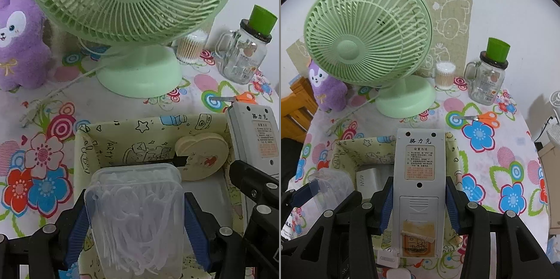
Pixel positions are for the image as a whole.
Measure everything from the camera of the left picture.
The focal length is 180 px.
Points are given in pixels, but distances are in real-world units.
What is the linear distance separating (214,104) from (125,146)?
0.721ft

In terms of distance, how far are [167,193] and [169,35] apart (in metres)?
0.198

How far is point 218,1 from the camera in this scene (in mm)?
146

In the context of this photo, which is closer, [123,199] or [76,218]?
[76,218]

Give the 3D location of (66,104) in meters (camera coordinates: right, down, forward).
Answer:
(-0.129, -0.063, 0.302)

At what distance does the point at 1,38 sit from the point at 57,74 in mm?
148

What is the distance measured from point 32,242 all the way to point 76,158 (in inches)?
3.92

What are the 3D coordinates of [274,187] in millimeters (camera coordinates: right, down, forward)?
(72, 25, 76)

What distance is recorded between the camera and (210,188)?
0.239m

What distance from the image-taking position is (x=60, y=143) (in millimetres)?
265

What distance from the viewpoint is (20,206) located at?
211mm

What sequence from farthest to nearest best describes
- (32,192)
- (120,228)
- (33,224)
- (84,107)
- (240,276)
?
(84,107) > (32,192) > (33,224) > (120,228) > (240,276)

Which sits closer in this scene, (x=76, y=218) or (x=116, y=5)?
(x=76, y=218)

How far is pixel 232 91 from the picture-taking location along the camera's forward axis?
0.352 metres

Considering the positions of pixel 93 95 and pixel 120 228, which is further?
pixel 93 95

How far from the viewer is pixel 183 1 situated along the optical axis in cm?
13.5

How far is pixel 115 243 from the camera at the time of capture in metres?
0.104

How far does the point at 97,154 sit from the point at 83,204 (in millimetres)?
117

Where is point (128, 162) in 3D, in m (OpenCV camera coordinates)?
(-0.013, 0.029, 0.228)

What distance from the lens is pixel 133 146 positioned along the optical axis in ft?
0.647

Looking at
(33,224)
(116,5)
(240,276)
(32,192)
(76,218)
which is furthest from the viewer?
(32,192)

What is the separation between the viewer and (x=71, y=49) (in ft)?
1.226

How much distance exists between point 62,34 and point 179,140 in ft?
1.134
